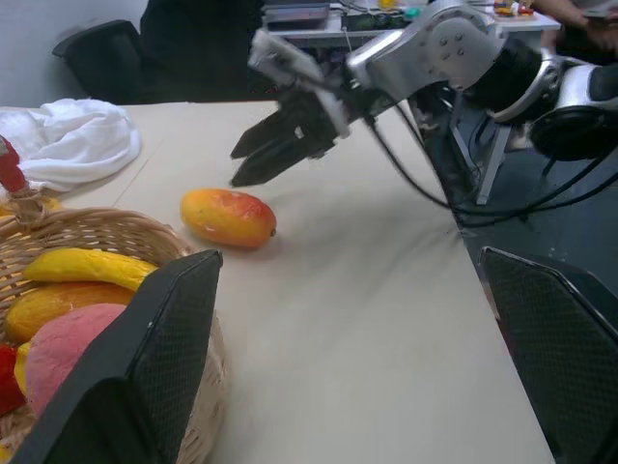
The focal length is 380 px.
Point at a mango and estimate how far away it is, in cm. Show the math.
Position in the image: (222, 217)
Opposite edges: (180, 209), (275, 225)
Size in the image = sqrt((275 - 180)**2 + (225 - 209)**2) = 96 px
Physical size ~ 9.8 cm
Depth = focal length * physical size / size in the image = 380 * 9.8 / 96 = 38.8 cm
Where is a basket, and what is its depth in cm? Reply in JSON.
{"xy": [37, 231], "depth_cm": 27.8}
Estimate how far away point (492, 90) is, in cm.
31.1
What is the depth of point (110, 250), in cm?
29.0
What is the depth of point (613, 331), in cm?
6.1
